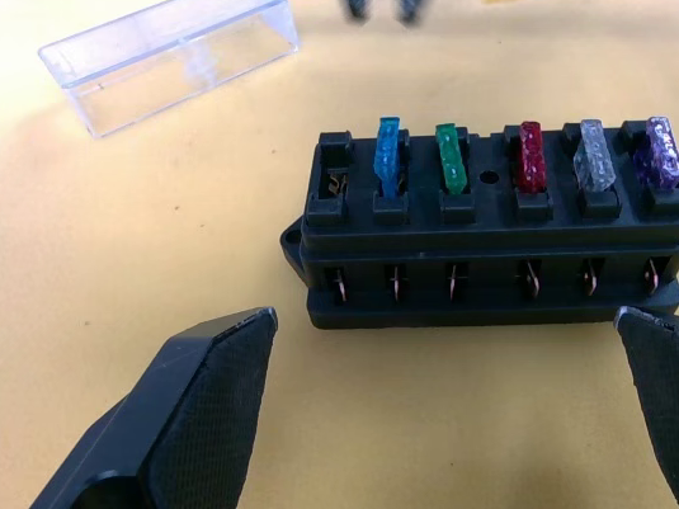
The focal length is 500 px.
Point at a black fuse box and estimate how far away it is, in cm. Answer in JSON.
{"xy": [489, 254], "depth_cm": 11.8}
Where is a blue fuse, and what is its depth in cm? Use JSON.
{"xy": [387, 165], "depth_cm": 12.0}
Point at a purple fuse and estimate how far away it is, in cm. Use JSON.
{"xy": [658, 161], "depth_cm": 11.4}
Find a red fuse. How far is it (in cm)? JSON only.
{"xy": [531, 161], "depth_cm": 11.7}
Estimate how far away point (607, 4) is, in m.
0.222
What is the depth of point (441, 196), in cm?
11.7
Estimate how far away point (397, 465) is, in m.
0.111
